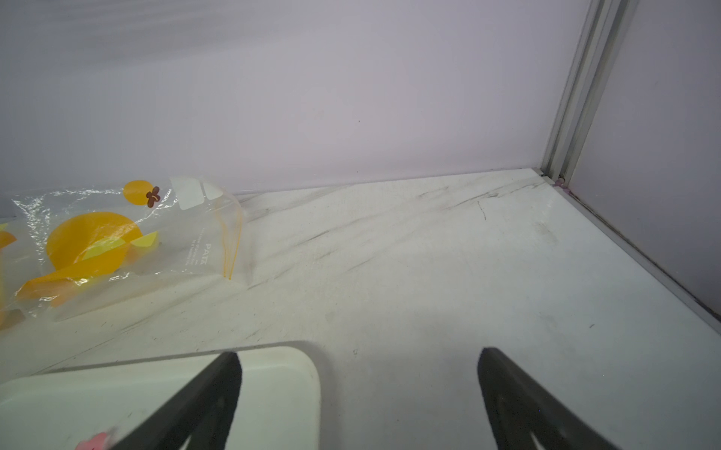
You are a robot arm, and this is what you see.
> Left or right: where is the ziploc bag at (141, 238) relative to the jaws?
Left.
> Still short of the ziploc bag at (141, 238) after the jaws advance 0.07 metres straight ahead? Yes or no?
Yes.
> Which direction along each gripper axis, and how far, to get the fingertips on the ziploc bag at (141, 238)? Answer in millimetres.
221 millimetres to the left, then 44 millimetres down, then 159 millimetres forward.
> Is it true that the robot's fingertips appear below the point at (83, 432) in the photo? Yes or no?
No.
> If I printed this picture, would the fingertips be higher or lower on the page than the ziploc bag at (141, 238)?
Lower.
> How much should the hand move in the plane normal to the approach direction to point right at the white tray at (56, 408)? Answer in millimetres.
217 millimetres to the left, then 108 millimetres down.
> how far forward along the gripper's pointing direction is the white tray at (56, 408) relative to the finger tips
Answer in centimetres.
4.2 centimetres.
